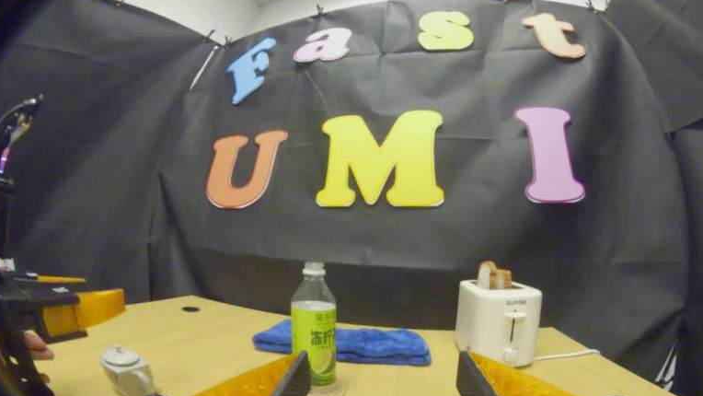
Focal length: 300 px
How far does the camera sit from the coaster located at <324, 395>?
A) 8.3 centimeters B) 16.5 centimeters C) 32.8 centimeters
C) 32.8 centimeters

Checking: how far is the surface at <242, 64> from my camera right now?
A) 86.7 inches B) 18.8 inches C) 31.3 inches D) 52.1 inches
D) 52.1 inches

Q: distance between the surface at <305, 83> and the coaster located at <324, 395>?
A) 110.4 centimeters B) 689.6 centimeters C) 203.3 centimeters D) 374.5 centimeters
A) 110.4 centimeters

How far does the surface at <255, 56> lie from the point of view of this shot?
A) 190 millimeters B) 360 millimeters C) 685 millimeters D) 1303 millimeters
D) 1303 millimeters

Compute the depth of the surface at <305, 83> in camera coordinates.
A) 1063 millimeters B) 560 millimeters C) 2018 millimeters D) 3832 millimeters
A) 1063 millimeters

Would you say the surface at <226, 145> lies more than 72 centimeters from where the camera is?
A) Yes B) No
A) Yes

